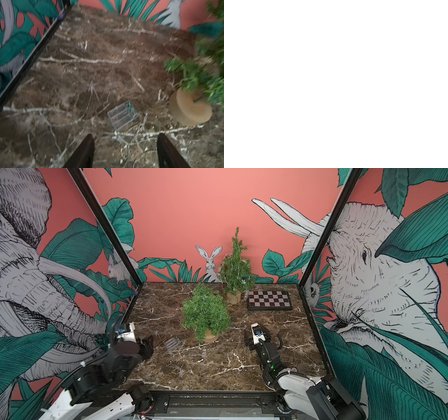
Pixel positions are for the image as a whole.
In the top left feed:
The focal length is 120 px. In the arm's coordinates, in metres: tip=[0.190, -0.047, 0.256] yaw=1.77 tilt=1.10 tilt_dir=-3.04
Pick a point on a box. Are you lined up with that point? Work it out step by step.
Box: at (123, 116)
Spot straight below the gripper: (104, 156)
Gap right in the picture ≈ 0.046 m
Gap up in the picture ≈ 0.092 m
Picture right, in the arm's axes = (cos(yaw), sin(yaw)) = (cos(1.77), sin(1.77)) = (-0.198, 0.980)
Picture up, in the arm's axes = (-sin(yaw), cos(yaw)) = (-0.980, -0.198)
Move = gap right × picture right + gap up × picture up = 0.046 × (-0.198, 0.980) + 0.092 × (-0.980, -0.198) = (-0.099, 0.027) m
Goal = tip + move = (0.190, -0.047) + (-0.099, 0.027) = (0.091, -0.020) m
Length of the move = √((-0.099)² + 0.027²) = 0.103 m
Lined up (within 0.02 m)? 0.103 ≥ 0.02, so no
